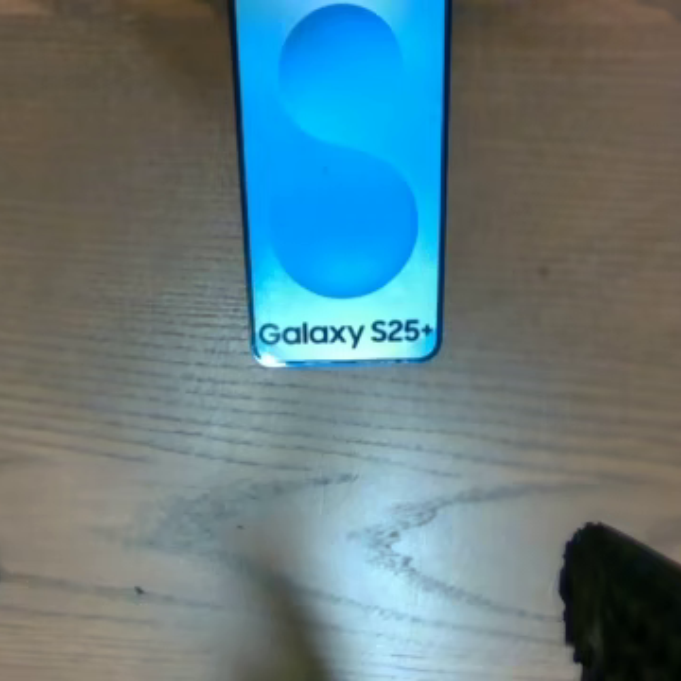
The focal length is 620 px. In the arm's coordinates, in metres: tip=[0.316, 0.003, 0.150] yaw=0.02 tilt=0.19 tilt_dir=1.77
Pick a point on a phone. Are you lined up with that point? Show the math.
Phone: pixel (339, 63)
Where the gripper would land: (286, 320)
Gap right in the image ≈ 0.018 m
Gap up in the image ≈ 0.095 m
Image right, in the arm's axes = (cos(yaw), sin(yaw)) = (cos(0.02), sin(0.02)) = (1.000, 0.020)
Image up, in the arm's axes = (-sin(yaw), cos(yaw)) = (-0.020, 1.000)
Move = gap right × image right + gap up × image up = 0.018 × (1.000, 0.020) + 0.095 × (-0.020, 1.000) = (0.016, 0.095) m
Target = tip + move = (0.316, 0.003) + (0.016, 0.095) = (0.332, 0.098) m
Length of the move = √(0.016² + 0.095²) = 0.096 m
Lined up (within 0.02 m)? 0.096 ≥ 0.02, so no
